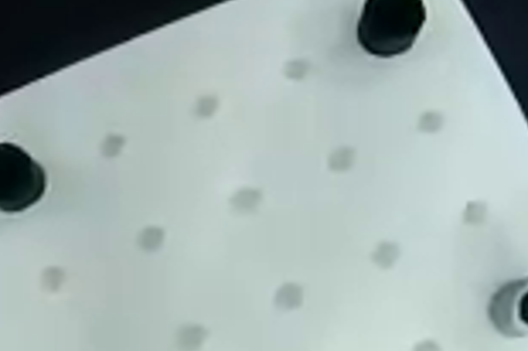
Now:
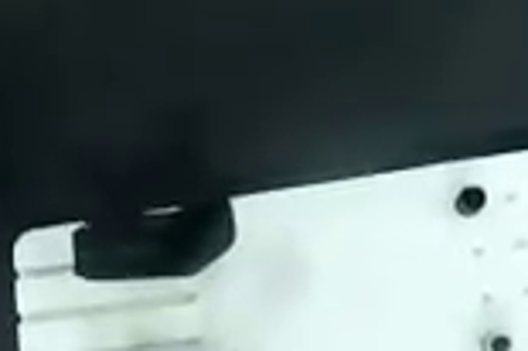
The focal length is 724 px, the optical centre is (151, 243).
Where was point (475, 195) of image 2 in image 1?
[11, 164]
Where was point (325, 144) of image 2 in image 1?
out of view
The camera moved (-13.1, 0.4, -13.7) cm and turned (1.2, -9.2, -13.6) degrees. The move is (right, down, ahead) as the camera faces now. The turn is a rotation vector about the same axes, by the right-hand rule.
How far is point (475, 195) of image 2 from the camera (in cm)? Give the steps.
In image 1: (11, 164)
Lens distortion: too large to triangulate
Depth by eye ≈ 27.1 cm
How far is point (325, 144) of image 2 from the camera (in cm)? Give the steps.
In image 1: out of view, so can't triangulate
Depth by eye ≈ 30.4 cm
